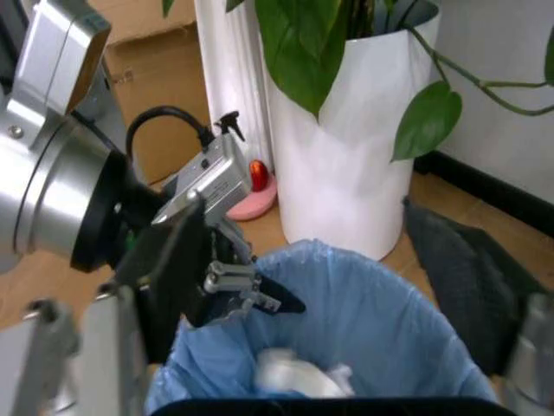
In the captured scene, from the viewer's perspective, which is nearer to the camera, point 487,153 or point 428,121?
point 428,121

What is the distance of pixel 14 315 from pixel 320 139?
905mm

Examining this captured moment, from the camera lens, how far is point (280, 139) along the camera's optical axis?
25.96 inches

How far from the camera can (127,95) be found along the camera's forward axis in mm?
946

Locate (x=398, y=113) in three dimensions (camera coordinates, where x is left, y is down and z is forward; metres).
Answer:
(-0.239, -0.139, 0.539)

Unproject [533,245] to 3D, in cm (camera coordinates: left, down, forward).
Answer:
(-63.8, 6.7, 68.2)

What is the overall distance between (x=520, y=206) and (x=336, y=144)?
567 mm

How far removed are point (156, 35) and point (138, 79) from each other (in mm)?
124

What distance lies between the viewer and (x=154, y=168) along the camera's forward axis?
107.6 centimetres

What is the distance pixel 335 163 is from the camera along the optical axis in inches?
22.61

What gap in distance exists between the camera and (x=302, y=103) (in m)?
0.448

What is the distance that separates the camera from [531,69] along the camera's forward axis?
2.119 feet

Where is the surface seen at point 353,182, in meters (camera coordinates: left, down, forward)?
(-0.165, -0.043, 0.589)

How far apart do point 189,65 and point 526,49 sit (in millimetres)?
972

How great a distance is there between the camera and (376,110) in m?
0.521

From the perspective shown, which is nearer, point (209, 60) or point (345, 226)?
point (345, 226)

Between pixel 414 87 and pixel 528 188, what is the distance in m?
0.452

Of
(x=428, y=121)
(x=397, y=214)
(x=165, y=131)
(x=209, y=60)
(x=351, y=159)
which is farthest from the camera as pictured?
(x=165, y=131)

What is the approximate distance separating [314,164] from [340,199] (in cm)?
8.4

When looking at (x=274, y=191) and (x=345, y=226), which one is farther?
(x=274, y=191)

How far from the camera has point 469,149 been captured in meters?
0.814

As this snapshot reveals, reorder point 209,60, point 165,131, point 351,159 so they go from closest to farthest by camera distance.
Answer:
point 351,159
point 209,60
point 165,131

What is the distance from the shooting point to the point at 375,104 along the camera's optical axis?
51.5 centimetres
